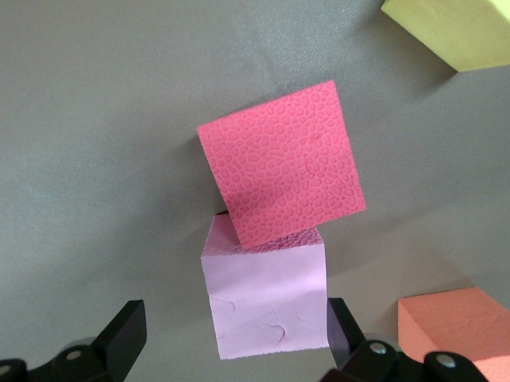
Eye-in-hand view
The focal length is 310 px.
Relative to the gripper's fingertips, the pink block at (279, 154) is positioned one inch to the right, three inches up and one inch back.
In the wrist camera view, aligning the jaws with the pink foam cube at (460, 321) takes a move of six inches to the right and one inch down.
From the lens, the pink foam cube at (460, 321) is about eight inches away.
